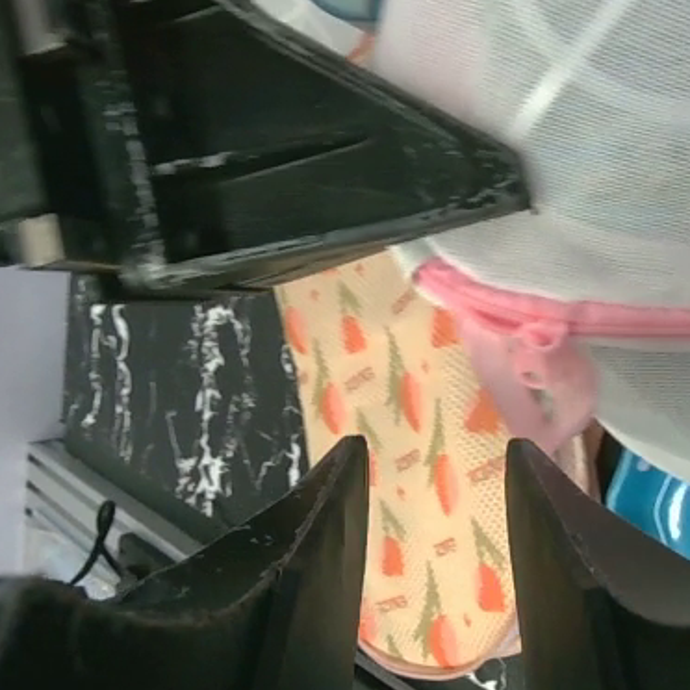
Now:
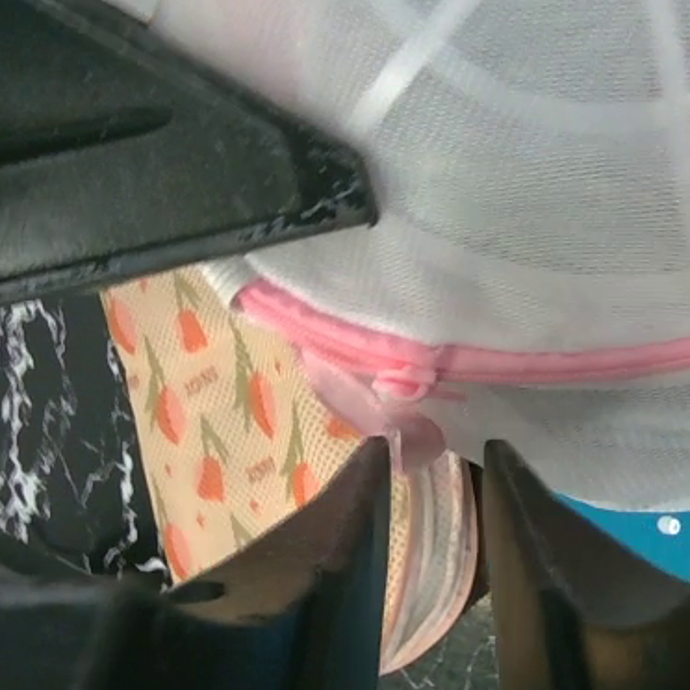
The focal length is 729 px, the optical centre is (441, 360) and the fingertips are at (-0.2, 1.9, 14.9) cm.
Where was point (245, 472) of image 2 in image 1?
[394, 461]
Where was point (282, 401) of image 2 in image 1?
[428, 398]
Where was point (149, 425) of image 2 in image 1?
[314, 418]
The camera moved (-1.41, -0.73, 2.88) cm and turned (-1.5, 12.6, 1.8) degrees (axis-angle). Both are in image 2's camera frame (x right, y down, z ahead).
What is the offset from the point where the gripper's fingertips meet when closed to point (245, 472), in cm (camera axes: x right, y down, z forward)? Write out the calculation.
In image 1: (394, 461)
Lens distortion: small
Corrected for the turn = (394, 461) rotated by (1.5, -12.6, -1.8) degrees = (232, 449)
Parallax in y = 449 - 472 = -23 px
Pixels from centre = 449 - 360 = 89 px
Depth = (focal length · move down - pixels from centre · move ahead) / parallax = (729 · (-0.73) - 89 · 2.88) / (-23) = (-532.17 - 256.32) / (-23) = -788.49 / (-23) = 34.3 cm
Right of the camera = (x - centre x) · depth / focal length = (245 - 441) · 34.3 / 729 = -9.2 cm
Down from the camera = (y - centre y) · depth / focal length = (472 - 360) · 34.3 / 729 = 5.3 cm
Offset = (right, down, depth) - fingertips = (-9.2, 5.3, 34.3) - (-0.2, 1.9, 14.9) = (-9.0, 3.4, 19.4) cm
Between the fingers? no
